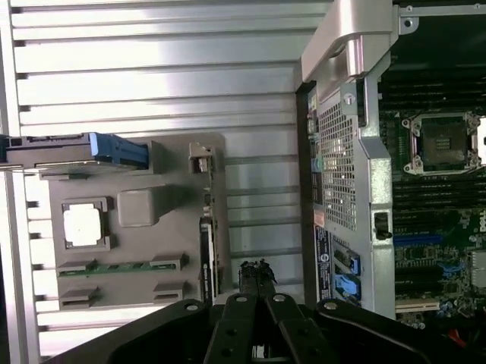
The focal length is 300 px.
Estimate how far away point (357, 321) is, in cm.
9.3
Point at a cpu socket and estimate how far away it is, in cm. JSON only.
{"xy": [443, 138], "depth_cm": 36.3}
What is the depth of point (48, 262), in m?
0.376
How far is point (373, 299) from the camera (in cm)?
21.7
